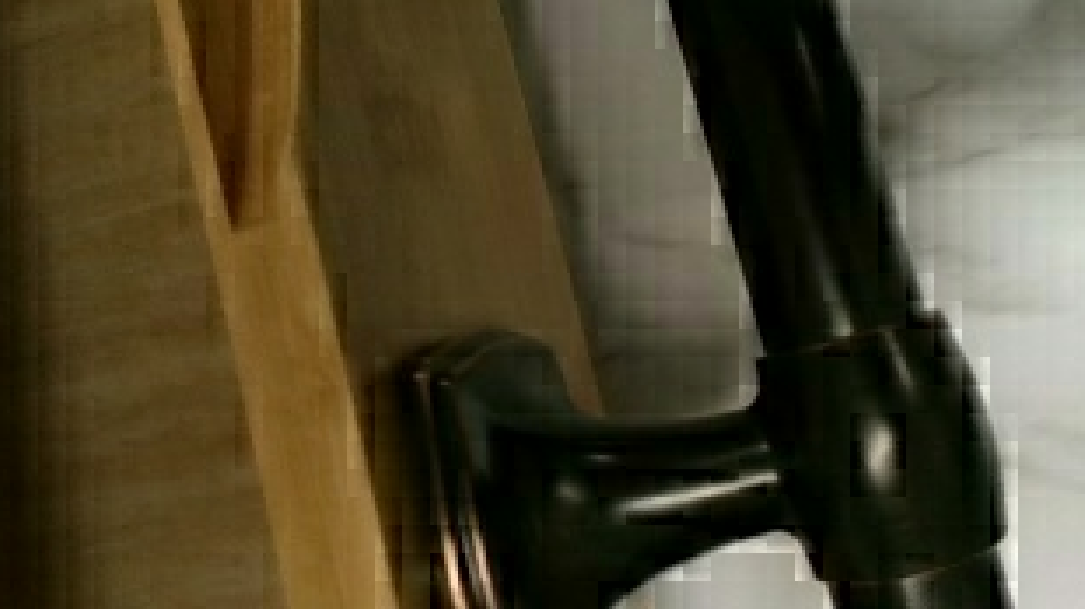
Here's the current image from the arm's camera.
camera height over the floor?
23 cm
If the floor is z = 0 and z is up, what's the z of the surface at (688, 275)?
0 cm
